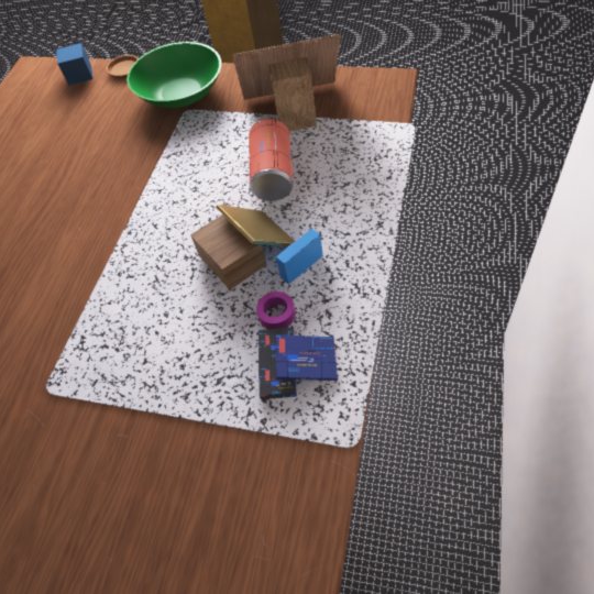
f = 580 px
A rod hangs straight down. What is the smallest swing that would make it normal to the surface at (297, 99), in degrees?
Approx. 90 degrees
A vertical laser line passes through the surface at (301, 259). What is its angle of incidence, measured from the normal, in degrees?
Approx. 90 degrees
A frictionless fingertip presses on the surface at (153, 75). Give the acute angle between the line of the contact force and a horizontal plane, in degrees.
Approx. 46 degrees
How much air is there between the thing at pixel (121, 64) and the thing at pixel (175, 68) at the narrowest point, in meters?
Approx. 0.051 m
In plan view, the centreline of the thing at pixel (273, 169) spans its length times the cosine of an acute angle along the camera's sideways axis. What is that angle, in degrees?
Approx. 87 degrees
